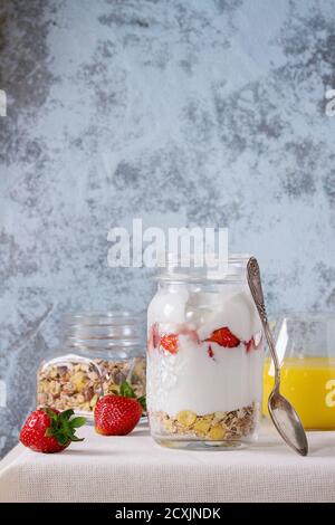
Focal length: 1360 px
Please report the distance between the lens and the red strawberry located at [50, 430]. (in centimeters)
90.5 cm.
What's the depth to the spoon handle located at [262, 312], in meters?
0.934 m.
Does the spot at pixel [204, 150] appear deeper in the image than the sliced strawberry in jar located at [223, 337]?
Yes.
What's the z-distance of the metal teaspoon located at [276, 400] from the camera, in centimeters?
93.9 cm.
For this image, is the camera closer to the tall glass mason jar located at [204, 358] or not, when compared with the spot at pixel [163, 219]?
Yes.
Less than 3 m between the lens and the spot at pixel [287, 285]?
Yes.
